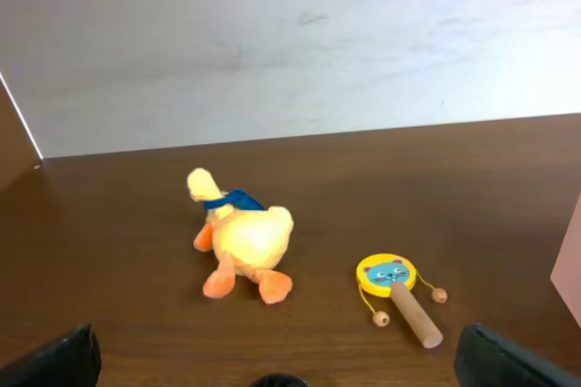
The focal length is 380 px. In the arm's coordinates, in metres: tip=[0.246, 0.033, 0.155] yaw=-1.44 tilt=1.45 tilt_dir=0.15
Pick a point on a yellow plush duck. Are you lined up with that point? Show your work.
Yellow plush duck: pixel (246, 233)
Going straight down, the gripper lands: below the picture
Gap right in the picture ≈ -0.045 m
Gap up in the picture ≈ 0.209 m
Picture right, in the arm's axes = (cos(yaw), sin(yaw)) = (cos(-1.44), sin(-1.44)) = (0.130, -0.991)
Picture up, in the arm's axes = (-sin(yaw), cos(yaw)) = (0.991, 0.130)
Move = gap right · picture right + gap up · picture up = -0.045 · (0.130, -0.991) + 0.209 · (0.991, 0.130) = (0.201, 0.072) m
Goal = tip + move = (0.246, 0.033) + (0.201, 0.072) = (0.447, 0.105) m
Length of the move = √(0.201² + 0.072²) = 0.214 m
Lined up (within 0.02 m)? 0.214 ≥ 0.02, so no
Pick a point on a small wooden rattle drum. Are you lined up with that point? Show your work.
Small wooden rattle drum: pixel (387, 273)
Going straight down, the gripper lands: below the picture
Gap right in the picture ≈ 0.073 m
Gap up in the picture ≈ 0.183 m
Picture right, in the arm's axes = (cos(yaw), sin(yaw)) = (cos(-1.44), sin(-1.44)) = (0.130, -0.991)
Picture up, in the arm's axes = (-sin(yaw), cos(yaw)) = (0.991, 0.130)
Move = gap right · picture right + gap up · picture up = 0.073 · (0.130, -0.991) + 0.183 · (0.991, 0.130) = (0.191, -0.049) m
Goal = tip + move = (0.246, 0.033) + (0.191, -0.049) = (0.437, -0.016) m
Length of the move = √(0.191² + (-0.049)²) = 0.197 m
Lined up (within 0.02 m)? 0.197 ≥ 0.02, so no
